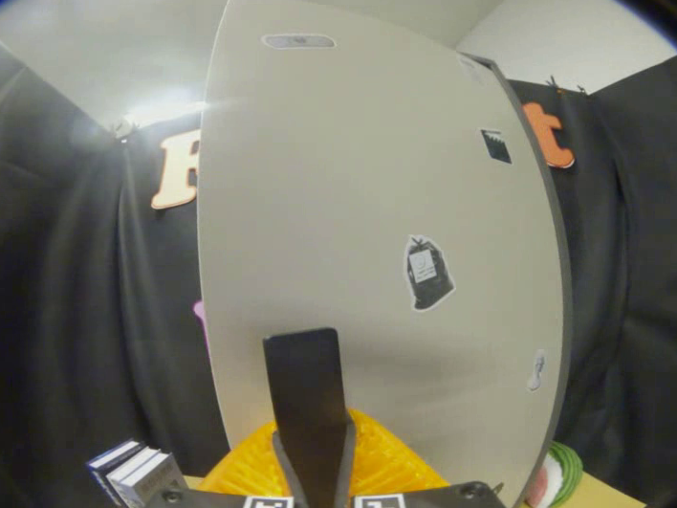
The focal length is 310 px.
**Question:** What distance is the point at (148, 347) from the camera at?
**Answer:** About 26.5 inches from the camera.

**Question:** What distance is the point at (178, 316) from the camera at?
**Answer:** About 26.8 inches from the camera.

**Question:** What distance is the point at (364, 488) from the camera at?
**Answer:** About 2.6 inches from the camera.

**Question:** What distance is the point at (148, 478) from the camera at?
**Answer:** About 12.3 inches from the camera.

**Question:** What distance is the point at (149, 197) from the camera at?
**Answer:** About 28.9 inches from the camera.

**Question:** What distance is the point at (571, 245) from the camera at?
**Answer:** About 26.8 inches from the camera.

